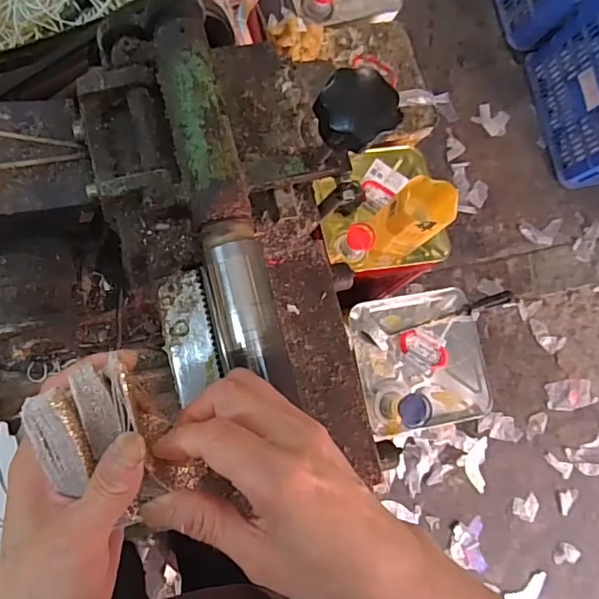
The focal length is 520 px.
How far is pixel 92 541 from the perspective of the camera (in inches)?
7.72

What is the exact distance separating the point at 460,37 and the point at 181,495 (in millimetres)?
1653

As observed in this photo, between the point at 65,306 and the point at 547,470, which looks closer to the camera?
the point at 65,306

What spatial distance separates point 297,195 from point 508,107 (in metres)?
1.423

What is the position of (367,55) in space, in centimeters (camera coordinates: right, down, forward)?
(11.2, -46.9, 109.2)

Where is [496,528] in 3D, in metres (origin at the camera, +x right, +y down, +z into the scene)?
(0.462, 0.574, 1.389)

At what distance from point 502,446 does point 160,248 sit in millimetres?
1298

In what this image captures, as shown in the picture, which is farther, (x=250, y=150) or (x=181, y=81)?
(x=250, y=150)

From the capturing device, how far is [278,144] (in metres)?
0.379

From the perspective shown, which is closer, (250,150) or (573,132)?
(250,150)

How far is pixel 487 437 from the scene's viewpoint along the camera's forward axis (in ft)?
4.620

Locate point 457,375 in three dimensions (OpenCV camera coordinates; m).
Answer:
(0.269, 0.143, 1.025)

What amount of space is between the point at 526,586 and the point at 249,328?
55.51 inches

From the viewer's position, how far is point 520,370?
4.844 ft

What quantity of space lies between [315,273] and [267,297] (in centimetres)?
6.4

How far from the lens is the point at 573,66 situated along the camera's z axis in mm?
1537

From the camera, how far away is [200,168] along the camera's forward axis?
315mm

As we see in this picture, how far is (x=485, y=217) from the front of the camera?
5.007 ft

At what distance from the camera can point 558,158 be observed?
1611 millimetres

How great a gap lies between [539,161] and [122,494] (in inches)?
64.42

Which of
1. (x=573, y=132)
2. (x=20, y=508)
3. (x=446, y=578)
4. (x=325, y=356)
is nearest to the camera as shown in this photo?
(x=20, y=508)

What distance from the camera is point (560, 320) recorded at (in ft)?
5.072

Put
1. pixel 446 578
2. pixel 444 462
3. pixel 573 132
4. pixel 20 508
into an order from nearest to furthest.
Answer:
pixel 20 508
pixel 446 578
pixel 444 462
pixel 573 132
